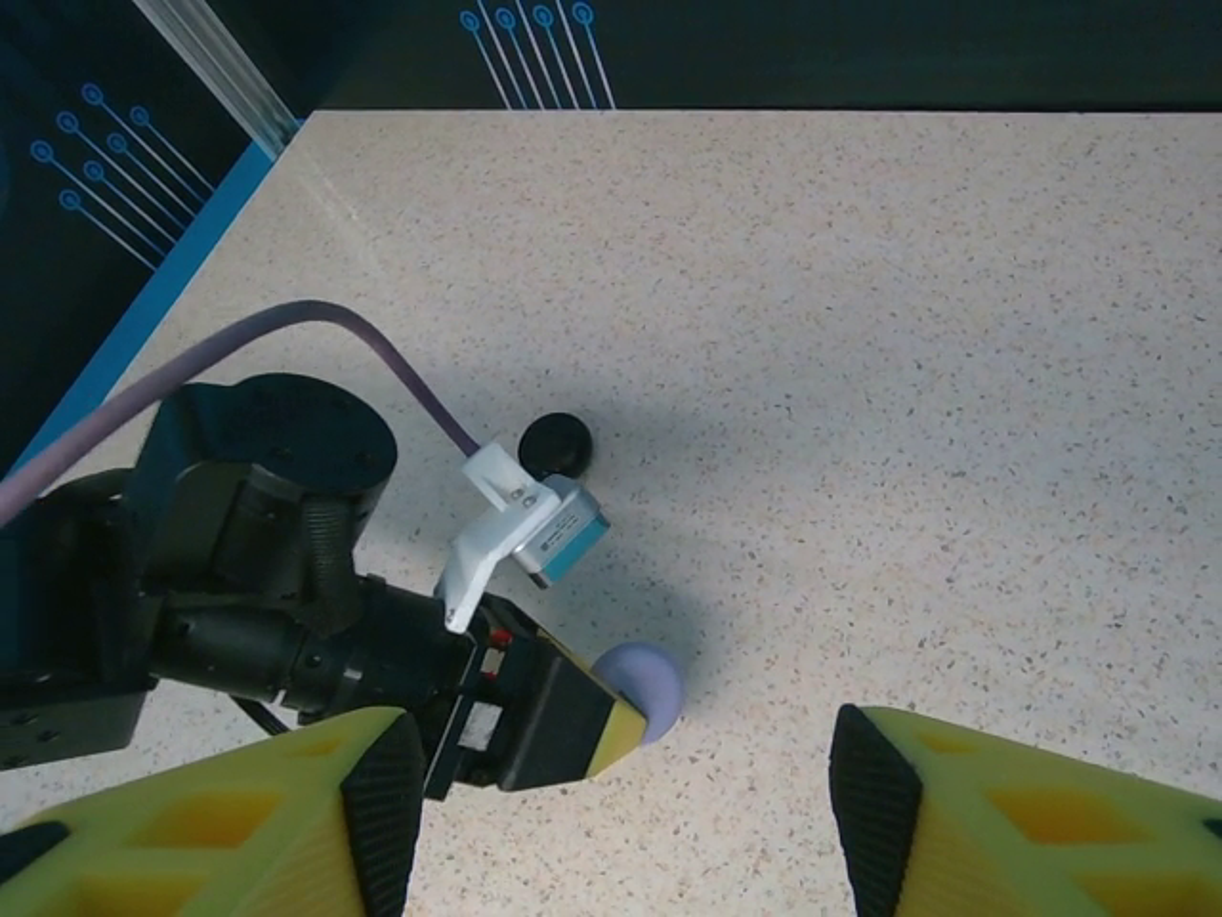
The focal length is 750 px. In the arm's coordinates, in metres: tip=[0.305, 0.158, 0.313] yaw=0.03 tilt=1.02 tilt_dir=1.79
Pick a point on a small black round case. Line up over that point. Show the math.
Small black round case: pixel (558, 444)
Where the gripper would land: (813, 860)
Offset right in the image ≈ -0.125 m
Offset up in the image ≈ 0.236 m
Image right, in the arm's axes = (cos(yaw), sin(yaw)) = (cos(0.03), sin(0.03)) = (1.000, 0.030)
Image up, in the arm's axes = (-sin(yaw), cos(yaw)) = (-0.030, 1.000)
Move = offset right × image right + offset up × image up = -0.125 × (1.000, 0.030) + 0.236 × (-0.030, 1.000) = (-0.132, 0.232) m
Goal = tip + move = (0.305, 0.158) + (-0.132, 0.232) = (0.173, 0.390) m
Length of the move = √((-0.132)² + 0.232²) = 0.267 m
Already lined up (within 0.02 m)? 0.267 ≥ 0.02, so no
